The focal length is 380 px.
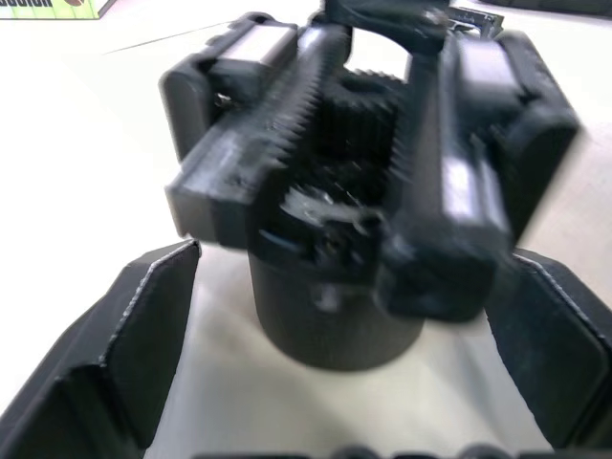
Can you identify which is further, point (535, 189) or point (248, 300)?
point (248, 300)

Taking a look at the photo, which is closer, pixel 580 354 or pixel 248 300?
pixel 580 354

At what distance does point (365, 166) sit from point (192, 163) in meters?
0.035

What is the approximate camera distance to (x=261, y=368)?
0.095m

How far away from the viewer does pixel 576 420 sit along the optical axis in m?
0.063

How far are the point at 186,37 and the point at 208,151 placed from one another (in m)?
0.250

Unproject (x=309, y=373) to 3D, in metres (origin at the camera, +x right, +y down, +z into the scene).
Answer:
(0.001, 0.037, 0.094)

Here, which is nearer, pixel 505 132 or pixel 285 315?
pixel 505 132

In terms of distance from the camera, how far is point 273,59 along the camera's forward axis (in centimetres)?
7.1

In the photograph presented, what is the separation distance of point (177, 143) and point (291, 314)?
0.044 metres

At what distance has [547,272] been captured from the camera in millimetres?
73

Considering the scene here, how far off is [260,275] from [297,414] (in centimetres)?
3.3

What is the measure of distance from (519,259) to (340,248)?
40 mm

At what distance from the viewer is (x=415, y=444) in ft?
0.270

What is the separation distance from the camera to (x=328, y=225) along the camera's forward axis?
64 mm

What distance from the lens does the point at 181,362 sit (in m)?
0.094

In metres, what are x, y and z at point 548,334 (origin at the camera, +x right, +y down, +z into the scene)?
(0.046, 0.021, 0.071)

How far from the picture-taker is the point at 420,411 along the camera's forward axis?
8.8cm

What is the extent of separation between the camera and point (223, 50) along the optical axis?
2.80 inches

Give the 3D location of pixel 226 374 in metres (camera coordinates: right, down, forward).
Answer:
(-0.020, 0.037, 0.093)

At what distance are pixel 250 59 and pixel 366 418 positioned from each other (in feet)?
0.262
